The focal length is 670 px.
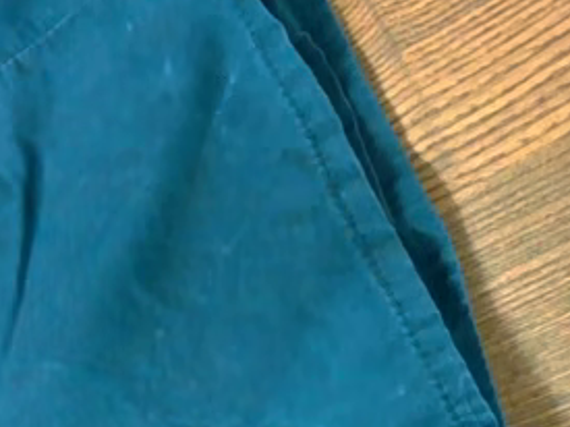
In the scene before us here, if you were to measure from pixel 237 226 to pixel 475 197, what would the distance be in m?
0.078

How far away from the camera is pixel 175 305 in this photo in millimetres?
237

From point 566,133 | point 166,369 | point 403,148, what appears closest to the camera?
point 566,133

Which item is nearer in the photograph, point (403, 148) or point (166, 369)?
point (403, 148)

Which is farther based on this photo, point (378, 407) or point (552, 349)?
point (378, 407)

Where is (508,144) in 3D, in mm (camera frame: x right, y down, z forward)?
(65, -20, 188)

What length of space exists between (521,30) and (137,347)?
165mm

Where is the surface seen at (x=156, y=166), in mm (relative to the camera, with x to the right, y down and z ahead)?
(-41, -15, 231)

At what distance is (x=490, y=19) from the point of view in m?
0.188

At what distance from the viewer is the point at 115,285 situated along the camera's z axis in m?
0.244

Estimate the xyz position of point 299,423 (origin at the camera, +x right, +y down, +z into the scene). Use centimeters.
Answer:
(0.5, 7.0, 22.1)

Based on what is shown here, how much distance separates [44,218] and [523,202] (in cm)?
16.6

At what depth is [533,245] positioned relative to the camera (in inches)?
7.39

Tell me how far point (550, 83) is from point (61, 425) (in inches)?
8.34

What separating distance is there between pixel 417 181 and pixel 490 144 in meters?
0.024

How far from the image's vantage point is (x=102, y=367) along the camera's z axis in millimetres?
254

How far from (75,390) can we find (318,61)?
0.150 meters

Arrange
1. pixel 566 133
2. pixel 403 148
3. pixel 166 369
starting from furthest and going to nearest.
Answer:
1. pixel 166 369
2. pixel 403 148
3. pixel 566 133

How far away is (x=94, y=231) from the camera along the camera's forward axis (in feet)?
0.804

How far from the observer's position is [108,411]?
0.254m

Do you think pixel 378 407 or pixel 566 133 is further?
pixel 378 407

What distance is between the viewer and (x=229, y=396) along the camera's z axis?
0.761 feet

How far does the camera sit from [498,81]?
188 mm
